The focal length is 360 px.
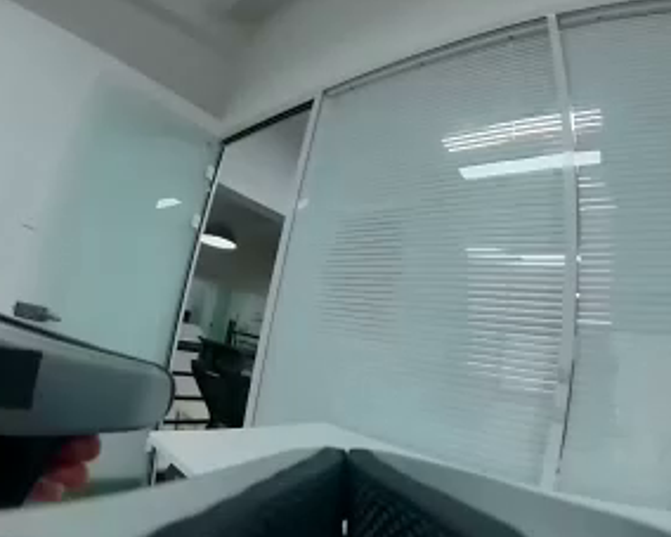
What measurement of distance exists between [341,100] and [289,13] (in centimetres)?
131.5

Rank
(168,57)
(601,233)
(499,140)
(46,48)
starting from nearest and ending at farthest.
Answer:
1. (601,233)
2. (499,140)
3. (46,48)
4. (168,57)

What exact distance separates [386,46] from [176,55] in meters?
1.609

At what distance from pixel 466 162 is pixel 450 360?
0.654 metres

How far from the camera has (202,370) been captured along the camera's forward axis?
6.549 ft

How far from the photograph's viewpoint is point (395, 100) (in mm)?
1426

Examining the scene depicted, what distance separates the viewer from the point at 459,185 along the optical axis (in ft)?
3.683

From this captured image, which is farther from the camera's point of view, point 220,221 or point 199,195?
point 220,221

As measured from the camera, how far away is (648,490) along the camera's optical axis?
1.836ft

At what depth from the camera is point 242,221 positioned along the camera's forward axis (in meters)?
2.652

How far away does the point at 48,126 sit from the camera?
1.565 m

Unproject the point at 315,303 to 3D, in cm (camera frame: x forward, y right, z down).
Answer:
(136.0, -7.8, 13.6)

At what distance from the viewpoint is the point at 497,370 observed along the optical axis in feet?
2.895

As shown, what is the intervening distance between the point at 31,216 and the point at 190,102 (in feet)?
4.065

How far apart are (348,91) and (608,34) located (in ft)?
3.755

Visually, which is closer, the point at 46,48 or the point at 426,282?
the point at 426,282

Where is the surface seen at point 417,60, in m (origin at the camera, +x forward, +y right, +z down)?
(1.384, 0.346, -0.897)

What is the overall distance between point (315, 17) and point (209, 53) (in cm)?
90.0

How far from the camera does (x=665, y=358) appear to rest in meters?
0.629

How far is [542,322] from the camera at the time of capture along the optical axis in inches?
33.23

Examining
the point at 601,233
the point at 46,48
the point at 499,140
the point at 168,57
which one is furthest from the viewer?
the point at 168,57

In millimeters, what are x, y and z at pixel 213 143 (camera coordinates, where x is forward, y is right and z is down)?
(2320, -840, -862)

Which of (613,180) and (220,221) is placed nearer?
(613,180)
